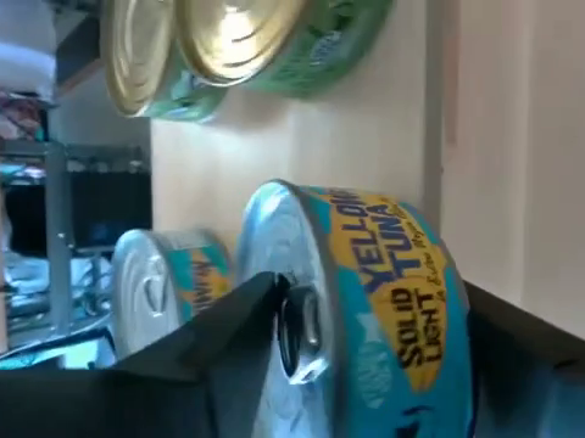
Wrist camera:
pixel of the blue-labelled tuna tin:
(350, 292)
